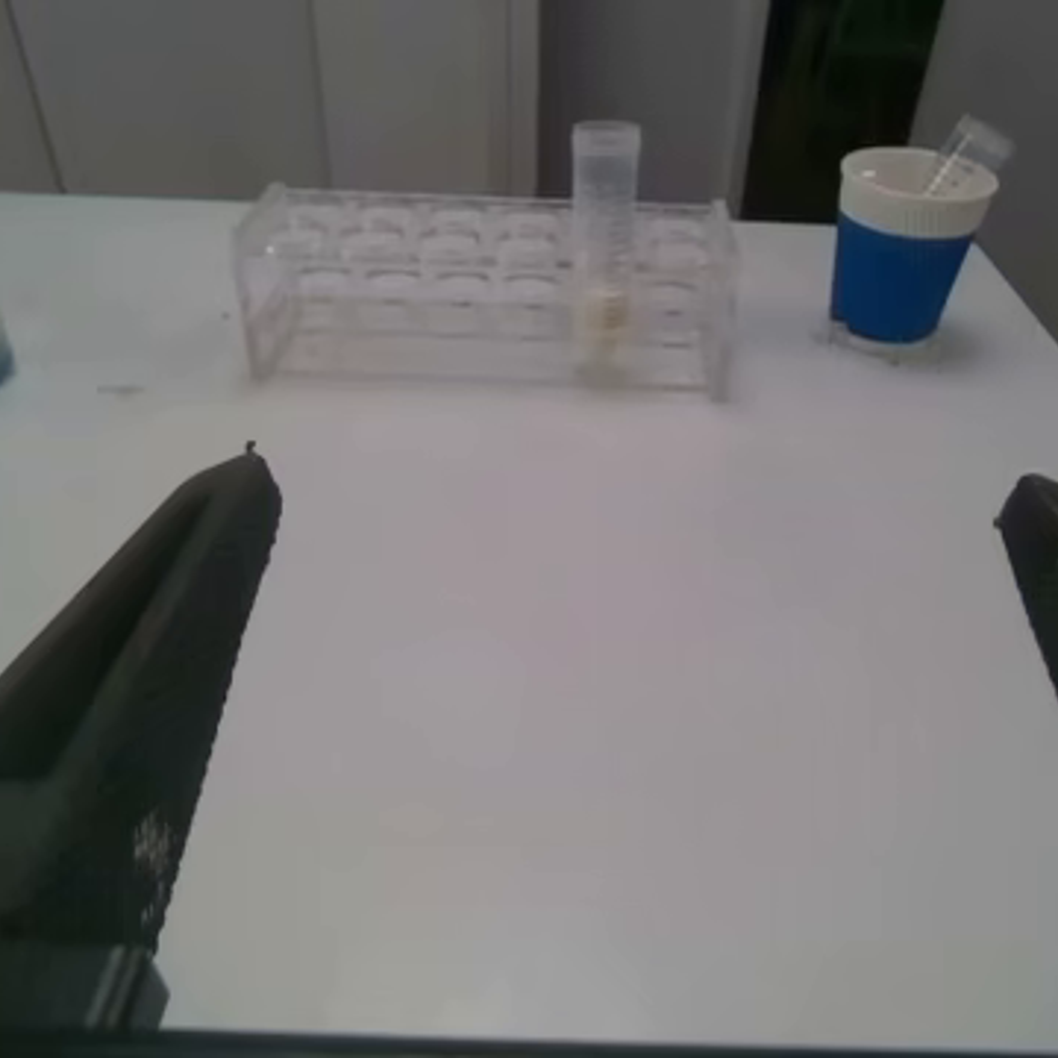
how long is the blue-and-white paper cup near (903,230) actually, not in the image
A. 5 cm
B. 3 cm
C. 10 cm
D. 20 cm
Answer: C
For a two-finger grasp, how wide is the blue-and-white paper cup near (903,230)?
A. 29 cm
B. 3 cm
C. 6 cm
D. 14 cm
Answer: C
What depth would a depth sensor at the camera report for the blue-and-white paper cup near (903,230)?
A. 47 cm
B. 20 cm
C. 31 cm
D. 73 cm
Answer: A
